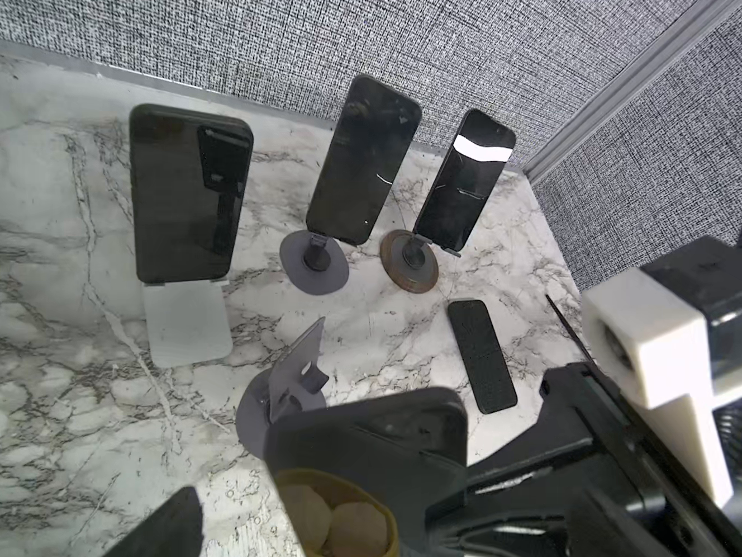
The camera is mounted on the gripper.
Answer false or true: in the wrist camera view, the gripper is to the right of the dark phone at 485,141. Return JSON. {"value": "false"}
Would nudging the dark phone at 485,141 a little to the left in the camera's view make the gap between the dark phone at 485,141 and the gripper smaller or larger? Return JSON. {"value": "smaller"}
